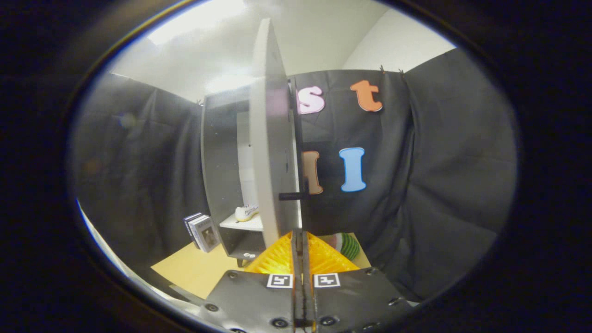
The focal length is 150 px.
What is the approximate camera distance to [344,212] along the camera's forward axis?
548mm

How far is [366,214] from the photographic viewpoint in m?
0.53

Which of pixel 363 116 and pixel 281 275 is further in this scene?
pixel 363 116

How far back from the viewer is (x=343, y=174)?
1.736ft

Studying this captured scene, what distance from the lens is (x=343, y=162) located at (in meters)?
0.52

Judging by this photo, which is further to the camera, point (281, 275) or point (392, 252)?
point (392, 252)

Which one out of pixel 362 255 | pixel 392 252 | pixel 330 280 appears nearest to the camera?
pixel 330 280

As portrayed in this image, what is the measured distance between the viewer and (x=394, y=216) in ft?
1.69

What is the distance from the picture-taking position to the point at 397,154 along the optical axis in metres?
0.47

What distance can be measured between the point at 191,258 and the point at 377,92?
3.317 feet

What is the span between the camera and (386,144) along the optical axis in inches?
18.89

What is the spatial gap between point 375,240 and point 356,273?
0.64 metres

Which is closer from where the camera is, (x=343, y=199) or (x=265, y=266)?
(x=265, y=266)

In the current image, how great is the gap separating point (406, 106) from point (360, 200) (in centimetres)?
46.9

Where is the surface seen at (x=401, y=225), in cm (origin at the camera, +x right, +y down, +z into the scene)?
(43.1, 25.5, 50.1)

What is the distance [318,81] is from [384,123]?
31.6cm

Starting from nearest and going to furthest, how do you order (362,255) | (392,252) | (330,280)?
(330,280), (362,255), (392,252)

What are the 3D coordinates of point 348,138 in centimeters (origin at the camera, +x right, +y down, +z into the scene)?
(17.2, -14.1, 50.8)

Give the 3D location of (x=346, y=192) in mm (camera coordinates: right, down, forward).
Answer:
(172, 83, 537)

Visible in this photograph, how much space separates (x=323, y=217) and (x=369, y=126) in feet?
1.42

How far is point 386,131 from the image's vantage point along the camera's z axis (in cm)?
47.4

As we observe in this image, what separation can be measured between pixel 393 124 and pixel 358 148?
184mm

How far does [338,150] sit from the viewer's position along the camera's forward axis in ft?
1.71
